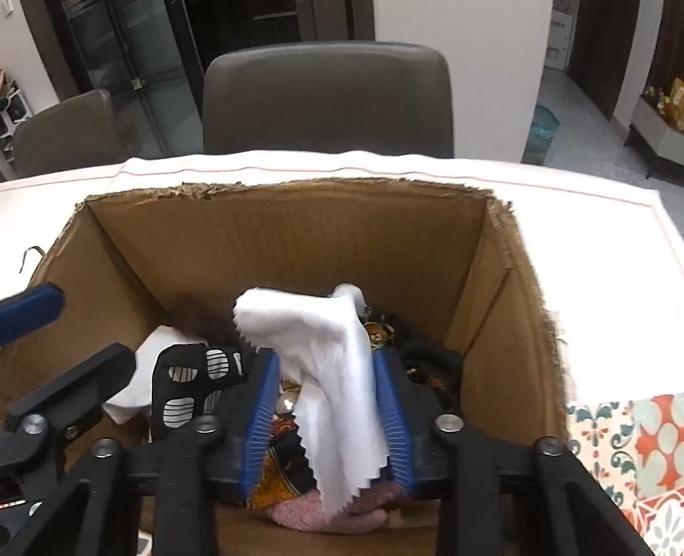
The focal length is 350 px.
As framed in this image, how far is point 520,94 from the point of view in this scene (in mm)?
1006

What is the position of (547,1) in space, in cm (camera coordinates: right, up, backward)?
(66.7, 85.6, -70.0)

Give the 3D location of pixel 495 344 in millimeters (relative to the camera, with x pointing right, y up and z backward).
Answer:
(69, -30, -146)

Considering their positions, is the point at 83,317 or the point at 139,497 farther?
the point at 83,317

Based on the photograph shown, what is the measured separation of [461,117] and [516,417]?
4.163ft

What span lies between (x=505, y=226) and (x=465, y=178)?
0.873ft

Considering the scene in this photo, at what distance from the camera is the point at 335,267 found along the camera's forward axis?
19.2 centimetres

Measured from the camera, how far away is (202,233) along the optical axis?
0.588ft

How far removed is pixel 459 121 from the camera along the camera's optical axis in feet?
3.784

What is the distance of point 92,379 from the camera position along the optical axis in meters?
0.087

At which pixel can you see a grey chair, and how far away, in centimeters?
(326, 100), 43.5 centimeters

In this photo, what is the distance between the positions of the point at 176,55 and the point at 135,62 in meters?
0.230

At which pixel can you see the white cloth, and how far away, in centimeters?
(332,362), 12.1 centimeters

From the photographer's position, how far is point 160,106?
4.514ft

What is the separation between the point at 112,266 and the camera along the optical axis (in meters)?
0.195

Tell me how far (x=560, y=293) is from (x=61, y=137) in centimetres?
82.8

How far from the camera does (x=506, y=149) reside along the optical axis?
1.206 metres

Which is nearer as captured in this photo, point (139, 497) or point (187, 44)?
point (139, 497)

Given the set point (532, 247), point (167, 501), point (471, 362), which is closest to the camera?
point (167, 501)

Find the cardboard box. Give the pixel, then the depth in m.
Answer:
(502, 271), 0.136 m
